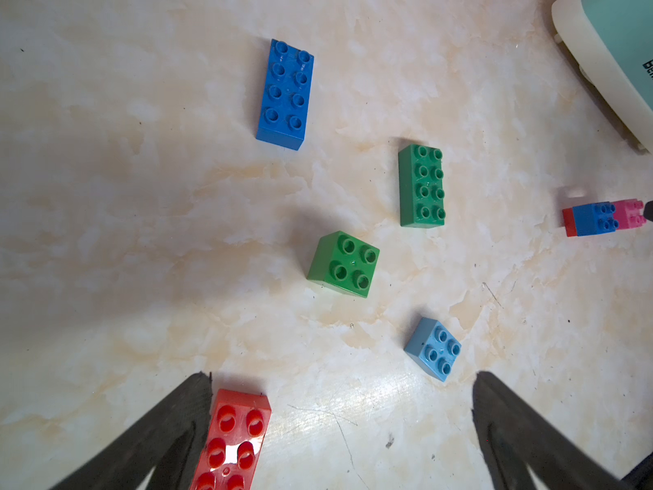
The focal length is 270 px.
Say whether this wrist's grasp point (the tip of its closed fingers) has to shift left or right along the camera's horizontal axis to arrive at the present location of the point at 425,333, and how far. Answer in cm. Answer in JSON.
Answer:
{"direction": "right", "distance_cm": 7.5}

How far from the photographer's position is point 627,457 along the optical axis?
0.313 metres

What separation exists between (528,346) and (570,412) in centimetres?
9.0

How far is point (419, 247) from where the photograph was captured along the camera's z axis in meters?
0.238

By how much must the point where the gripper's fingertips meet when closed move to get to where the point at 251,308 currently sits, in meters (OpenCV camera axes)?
(-0.053, -0.009, 0.089)

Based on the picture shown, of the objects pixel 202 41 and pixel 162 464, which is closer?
pixel 162 464

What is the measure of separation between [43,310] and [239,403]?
112 mm

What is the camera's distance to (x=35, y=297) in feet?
0.489

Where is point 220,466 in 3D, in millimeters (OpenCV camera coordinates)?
(-57, 112, 153)

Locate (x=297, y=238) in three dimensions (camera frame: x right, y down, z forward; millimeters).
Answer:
(-20, -5, 200)

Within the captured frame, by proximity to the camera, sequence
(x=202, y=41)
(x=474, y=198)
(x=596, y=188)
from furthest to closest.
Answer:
(x=596, y=188), (x=474, y=198), (x=202, y=41)

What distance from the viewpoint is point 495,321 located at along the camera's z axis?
0.854ft

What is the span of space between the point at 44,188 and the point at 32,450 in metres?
0.125

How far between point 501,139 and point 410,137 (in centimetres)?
12.4

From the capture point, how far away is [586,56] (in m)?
0.334

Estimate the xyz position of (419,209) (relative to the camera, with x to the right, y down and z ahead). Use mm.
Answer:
(75, -27, 215)

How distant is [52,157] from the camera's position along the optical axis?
0.156 m

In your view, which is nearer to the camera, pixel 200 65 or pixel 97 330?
pixel 97 330

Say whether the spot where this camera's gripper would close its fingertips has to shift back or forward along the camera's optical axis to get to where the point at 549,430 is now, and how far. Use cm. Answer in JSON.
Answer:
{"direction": "back", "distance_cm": 3.0}

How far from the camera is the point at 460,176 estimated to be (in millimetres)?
263

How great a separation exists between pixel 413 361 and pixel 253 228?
16.1 centimetres

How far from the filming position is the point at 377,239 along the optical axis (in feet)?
0.734

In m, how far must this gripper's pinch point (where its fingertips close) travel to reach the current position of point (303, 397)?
0.109

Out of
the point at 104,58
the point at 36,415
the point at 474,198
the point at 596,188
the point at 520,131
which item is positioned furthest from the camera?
the point at 596,188

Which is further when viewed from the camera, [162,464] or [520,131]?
[520,131]

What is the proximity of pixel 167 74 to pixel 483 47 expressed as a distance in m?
0.319

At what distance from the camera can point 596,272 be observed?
0.329m
